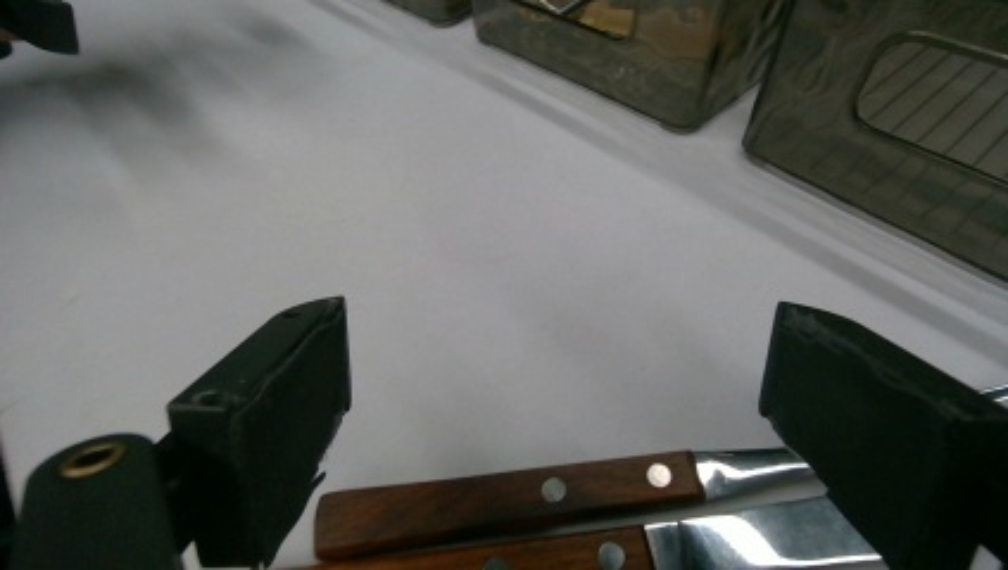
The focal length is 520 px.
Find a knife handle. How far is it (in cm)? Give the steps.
Pixel: (383, 518)
Edges: (318, 528), (694, 473)
Span in pixels = sqrt((694 - 318)^2 + (528 - 473)^2) = 380 px
Actual span: about 9.6 cm
Distance = focal length * actual span / span in pixels = 520 * 9.6 / 380 = 13.1 cm
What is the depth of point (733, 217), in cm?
19.5
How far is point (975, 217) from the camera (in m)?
0.16
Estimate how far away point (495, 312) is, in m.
0.18
